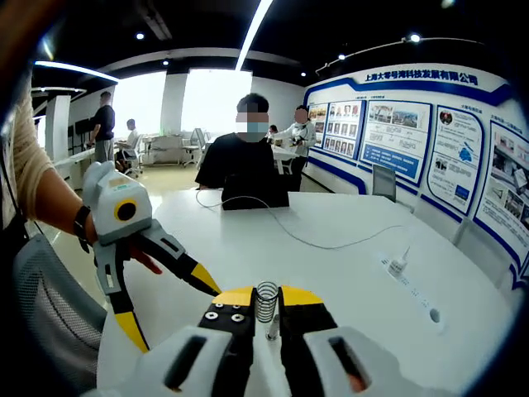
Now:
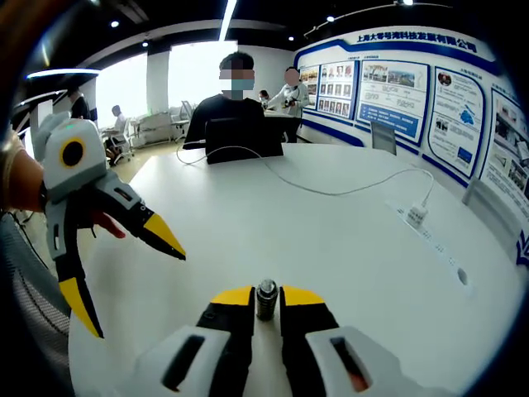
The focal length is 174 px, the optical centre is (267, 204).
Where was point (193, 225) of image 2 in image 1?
[216, 267]
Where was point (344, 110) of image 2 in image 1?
[348, 150]
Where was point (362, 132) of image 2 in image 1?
[364, 173]
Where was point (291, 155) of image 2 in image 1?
[296, 205]
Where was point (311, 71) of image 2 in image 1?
[319, 108]
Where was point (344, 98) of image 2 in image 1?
[349, 137]
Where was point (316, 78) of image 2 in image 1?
[324, 117]
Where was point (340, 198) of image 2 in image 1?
[333, 251]
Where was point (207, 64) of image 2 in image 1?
[222, 94]
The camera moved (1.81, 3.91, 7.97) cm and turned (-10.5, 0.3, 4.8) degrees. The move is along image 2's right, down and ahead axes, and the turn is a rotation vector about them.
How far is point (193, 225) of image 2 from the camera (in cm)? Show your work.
In image 1: (216, 267)
Lens distortion: too large to triangulate
Estimated depth ≈ 23.9 cm
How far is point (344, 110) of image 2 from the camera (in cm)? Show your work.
In image 1: (348, 150)
Lens distortion: too large to triangulate
Estimated depth ≈ 243.1 cm
